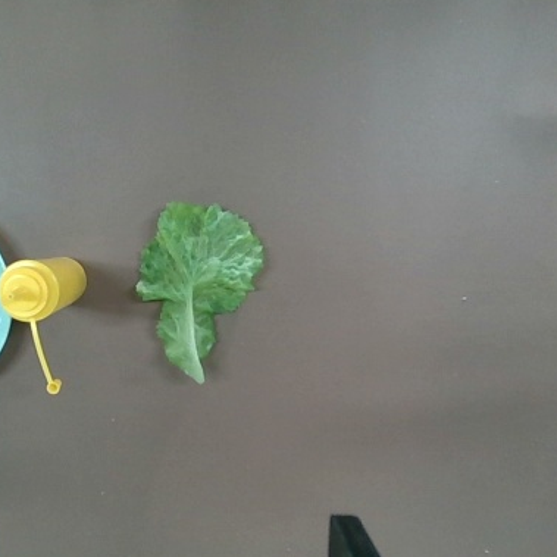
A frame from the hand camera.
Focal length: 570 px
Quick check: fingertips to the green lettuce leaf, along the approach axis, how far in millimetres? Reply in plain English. Something like 398 mm.
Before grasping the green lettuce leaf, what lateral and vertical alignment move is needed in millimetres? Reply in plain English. 13 mm to the right and 73 mm up.
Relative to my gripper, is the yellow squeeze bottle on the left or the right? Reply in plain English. The answer is left.
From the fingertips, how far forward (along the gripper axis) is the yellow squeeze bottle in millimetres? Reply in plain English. 269 mm.
